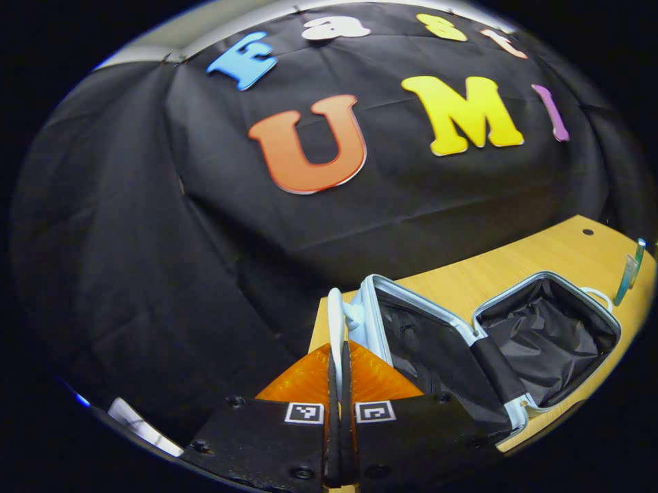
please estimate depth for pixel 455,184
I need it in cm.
49.1
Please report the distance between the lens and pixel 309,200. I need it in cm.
56.5
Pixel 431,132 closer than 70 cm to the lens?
Yes
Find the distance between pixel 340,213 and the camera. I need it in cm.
56.7
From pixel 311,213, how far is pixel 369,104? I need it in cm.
38.2
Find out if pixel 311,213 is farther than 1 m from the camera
No
